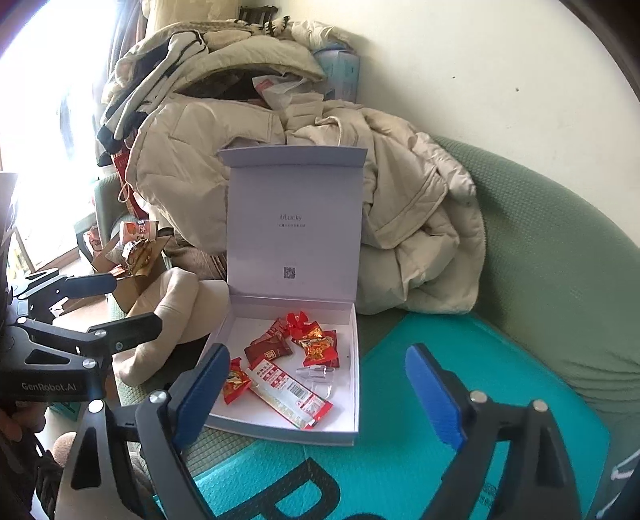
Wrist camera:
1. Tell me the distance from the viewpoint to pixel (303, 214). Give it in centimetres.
Roughly 39.2 cm.
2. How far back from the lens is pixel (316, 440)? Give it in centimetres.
24.8 cm.
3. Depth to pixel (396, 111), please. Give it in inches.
Its depth is about 24.8 in.
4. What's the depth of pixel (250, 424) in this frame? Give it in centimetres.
Pixel (250, 424) sits about 23.1 cm away.
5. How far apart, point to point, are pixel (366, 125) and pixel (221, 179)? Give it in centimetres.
Roughly 31.7 cm.
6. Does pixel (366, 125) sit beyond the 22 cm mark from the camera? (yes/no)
yes
